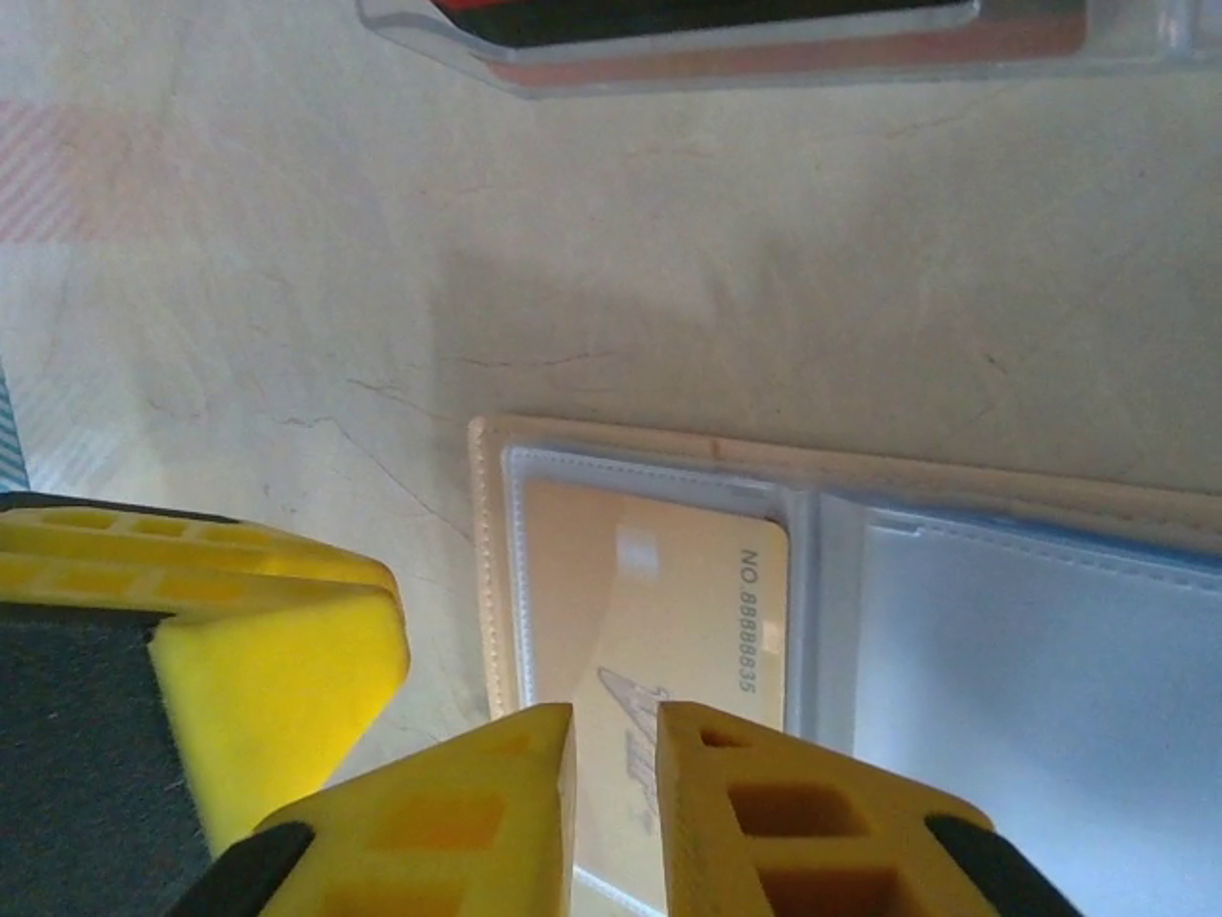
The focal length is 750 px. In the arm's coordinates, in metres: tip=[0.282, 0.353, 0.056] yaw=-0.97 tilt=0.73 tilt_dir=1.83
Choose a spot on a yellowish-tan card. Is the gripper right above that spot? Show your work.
Yellowish-tan card: pixel (650, 612)
Going straight down, the gripper lands at: (759, 638)
Offset right in the image: about -0.023 m
Offset up in the image: about -0.002 m
Image right, in the arm's axes = (cos(yaw), sin(yaw)) = (cos(-0.97), sin(-0.97)) = (0.565, -0.825)
Image up, in the arm's axes = (-sin(yaw), cos(yaw)) = (0.825, 0.565)
Move = offset right * image right + offset up * image up = -0.023 * (0.565, -0.825) + (-0.002) * (0.825, 0.565) = (-0.015, 0.018) m
New position = tip + move = (0.282, 0.353) + (-0.015, 0.018) = (0.267, 0.371) m
Length of the move = sqrt((-0.015)^2 + 0.018^2) = 0.023 m
Lined up (within 0.02 m)? 0.023 >= 0.02, so no
